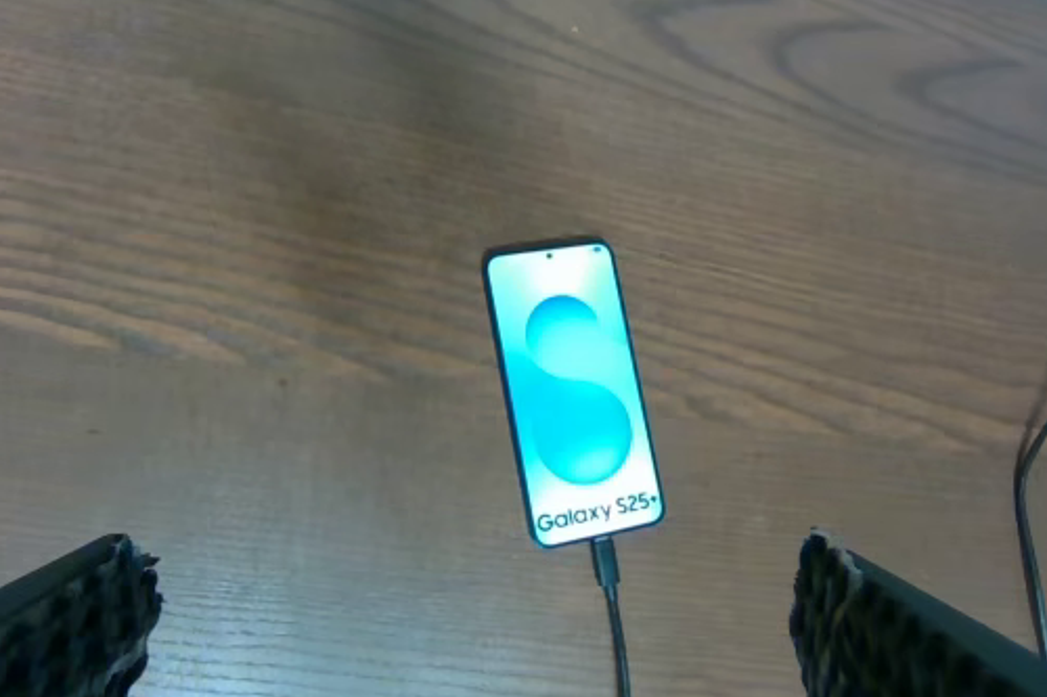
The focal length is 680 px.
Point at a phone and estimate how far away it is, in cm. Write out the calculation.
Pixel: (589, 476)
Edge pixels: (545, 240), (600, 537)
Span in the image = √((600 - 545)² + (537 - 240)²) = 302 px
True span ≈ 16.3 cm
Distance = focal length · true span / span in the image = 680 · 16.3 / 302 = 36.7 cm
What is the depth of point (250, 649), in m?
0.318
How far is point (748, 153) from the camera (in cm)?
42.3
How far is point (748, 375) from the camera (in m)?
0.399
